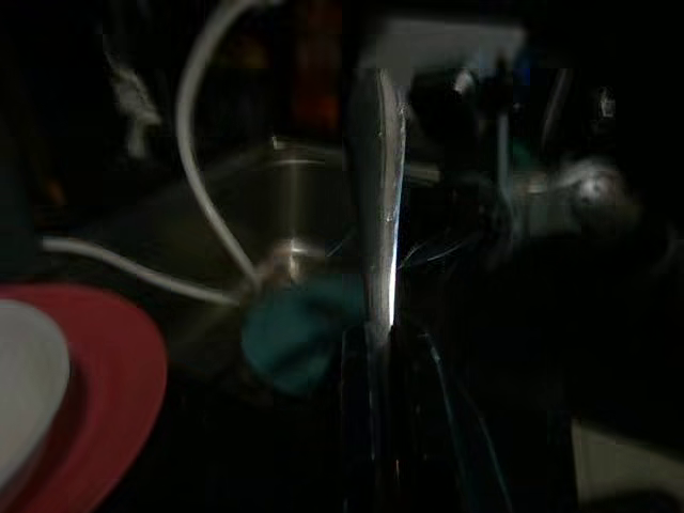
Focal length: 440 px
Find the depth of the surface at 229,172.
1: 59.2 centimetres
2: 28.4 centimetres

1: 59.2 centimetres

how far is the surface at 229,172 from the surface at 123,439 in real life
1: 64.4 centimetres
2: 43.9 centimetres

2: 43.9 centimetres

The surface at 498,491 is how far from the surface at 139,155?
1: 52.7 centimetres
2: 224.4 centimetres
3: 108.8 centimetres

1: 52.7 centimetres

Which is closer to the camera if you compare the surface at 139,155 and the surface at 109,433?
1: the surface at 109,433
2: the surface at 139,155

1: the surface at 109,433

